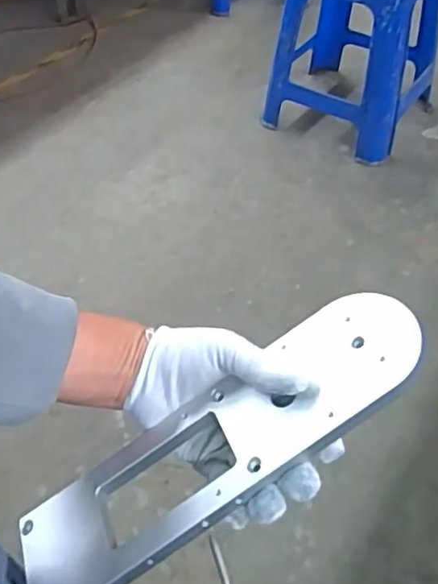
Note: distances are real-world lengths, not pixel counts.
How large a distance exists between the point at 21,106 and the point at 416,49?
1.01 metres

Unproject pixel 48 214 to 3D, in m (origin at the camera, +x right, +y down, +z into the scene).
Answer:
(-0.386, -0.179, 1.314)

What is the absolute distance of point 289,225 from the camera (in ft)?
4.18

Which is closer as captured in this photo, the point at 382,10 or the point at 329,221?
the point at 382,10

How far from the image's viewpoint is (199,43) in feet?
5.61

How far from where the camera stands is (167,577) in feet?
2.95

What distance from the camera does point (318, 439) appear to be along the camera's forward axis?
38.0 cm

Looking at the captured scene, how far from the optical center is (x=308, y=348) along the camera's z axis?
420 millimetres

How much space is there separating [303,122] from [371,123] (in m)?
0.18

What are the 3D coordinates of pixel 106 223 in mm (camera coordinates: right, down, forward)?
(-252, -157, 1304)

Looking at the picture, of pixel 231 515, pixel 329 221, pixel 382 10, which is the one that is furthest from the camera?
pixel 329 221

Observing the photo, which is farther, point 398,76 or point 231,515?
point 398,76

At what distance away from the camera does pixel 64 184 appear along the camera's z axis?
137.7 centimetres

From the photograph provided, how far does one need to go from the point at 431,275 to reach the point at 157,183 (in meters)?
0.63

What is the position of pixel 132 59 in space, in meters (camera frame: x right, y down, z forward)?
(-0.264, -0.708, 1.721)

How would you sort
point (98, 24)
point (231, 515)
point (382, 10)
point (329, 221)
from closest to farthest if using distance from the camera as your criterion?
point (231, 515)
point (382, 10)
point (329, 221)
point (98, 24)

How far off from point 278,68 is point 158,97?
0.37 metres

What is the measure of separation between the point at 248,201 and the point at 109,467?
3.093 ft

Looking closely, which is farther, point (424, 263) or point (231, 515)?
point (424, 263)

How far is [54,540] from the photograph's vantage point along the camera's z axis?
0.43m

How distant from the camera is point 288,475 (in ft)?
1.25

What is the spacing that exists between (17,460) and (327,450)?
727mm

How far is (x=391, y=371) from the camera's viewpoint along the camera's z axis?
38.0cm
